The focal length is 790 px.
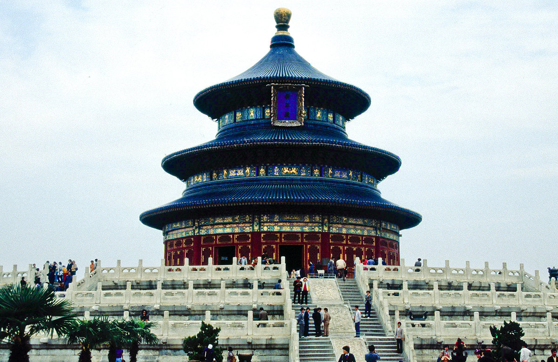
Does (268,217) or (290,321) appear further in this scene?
(268,217)

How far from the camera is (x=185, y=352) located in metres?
27.5

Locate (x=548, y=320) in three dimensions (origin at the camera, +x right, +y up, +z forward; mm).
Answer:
(10337, -5351, 30281)

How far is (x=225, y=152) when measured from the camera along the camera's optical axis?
168 feet

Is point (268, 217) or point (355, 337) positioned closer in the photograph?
point (355, 337)

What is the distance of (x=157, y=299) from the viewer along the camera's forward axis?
31938 mm

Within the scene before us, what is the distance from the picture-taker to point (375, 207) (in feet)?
160

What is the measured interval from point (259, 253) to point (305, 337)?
18.8 meters

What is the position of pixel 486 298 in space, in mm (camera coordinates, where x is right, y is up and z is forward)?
(8783, -4968, 33469)

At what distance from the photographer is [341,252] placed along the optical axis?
48688mm

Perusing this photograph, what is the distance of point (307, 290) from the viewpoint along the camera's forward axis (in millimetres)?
33438

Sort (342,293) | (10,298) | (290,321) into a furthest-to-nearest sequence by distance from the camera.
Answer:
(342,293) > (290,321) > (10,298)

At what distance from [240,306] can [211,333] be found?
15.8ft

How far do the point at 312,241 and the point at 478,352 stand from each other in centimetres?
2322

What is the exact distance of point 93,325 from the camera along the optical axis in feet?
79.6

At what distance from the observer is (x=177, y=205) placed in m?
49.3

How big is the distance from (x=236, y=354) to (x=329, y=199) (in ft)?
65.9

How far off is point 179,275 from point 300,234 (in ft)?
44.5

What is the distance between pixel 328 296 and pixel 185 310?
650cm

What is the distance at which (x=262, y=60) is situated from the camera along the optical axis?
57750mm

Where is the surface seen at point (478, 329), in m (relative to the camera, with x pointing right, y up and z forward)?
(7.43, -5.53, 29.44)

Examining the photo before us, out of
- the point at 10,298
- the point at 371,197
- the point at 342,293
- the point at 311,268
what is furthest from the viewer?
the point at 371,197
